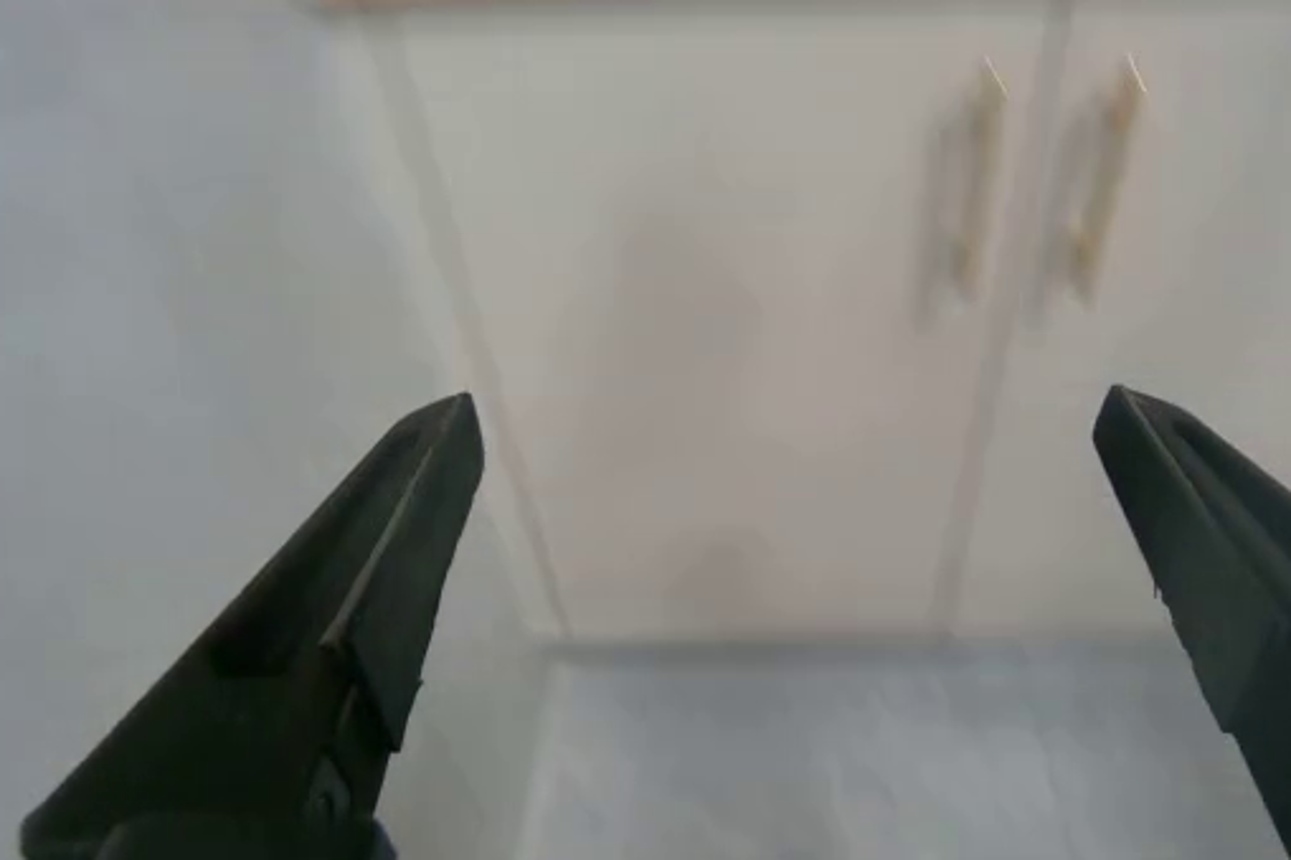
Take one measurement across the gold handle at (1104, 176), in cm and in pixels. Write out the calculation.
Actual size ~ 15.3 cm
Endpoints: (1075, 288), (1135, 62)
Size in pixels = sqrt((1135 - 1075)**2 + (288 - 62)**2) = 234 px
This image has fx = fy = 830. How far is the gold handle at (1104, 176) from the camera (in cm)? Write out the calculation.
Distance = focal length * actual size / size in pixels = 830 * 15.3 / 234 = 54.3 cm
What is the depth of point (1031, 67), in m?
0.498
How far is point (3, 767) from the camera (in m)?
0.283
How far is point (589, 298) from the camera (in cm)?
60.1
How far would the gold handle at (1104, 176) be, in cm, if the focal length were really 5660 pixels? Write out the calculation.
Distance = focal length * actual size / size in pixels = 5660 * 15.3 / 234 = 370.1 cm
